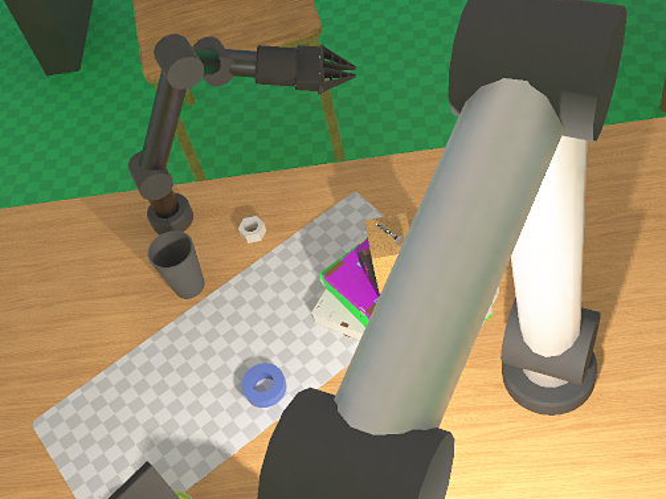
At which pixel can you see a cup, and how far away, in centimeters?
(174, 253), 144.1 centimeters

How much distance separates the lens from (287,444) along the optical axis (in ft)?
1.954

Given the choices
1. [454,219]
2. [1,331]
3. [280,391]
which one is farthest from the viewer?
[1,331]

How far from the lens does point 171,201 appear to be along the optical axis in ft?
4.912

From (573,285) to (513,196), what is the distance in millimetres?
380

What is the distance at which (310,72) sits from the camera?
1.477m

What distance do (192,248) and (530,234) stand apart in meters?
0.668

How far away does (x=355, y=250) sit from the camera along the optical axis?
1364mm

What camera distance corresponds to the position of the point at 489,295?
2.050ft

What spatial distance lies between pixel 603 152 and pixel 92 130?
1702 millimetres

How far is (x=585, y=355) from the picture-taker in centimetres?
112.9

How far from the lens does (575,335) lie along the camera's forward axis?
1.118 m

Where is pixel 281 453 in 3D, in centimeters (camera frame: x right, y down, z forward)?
(-3.4, 13.5, 59.5)

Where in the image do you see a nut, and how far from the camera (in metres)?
(252, 234), 1.485 metres

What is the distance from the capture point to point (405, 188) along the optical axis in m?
1.516

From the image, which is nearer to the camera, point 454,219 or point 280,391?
point 454,219

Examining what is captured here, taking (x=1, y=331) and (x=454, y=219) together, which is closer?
(x=454, y=219)

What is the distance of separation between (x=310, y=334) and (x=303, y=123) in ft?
4.256

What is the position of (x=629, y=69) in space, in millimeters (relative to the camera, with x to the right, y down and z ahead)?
(824, -500, 2496)
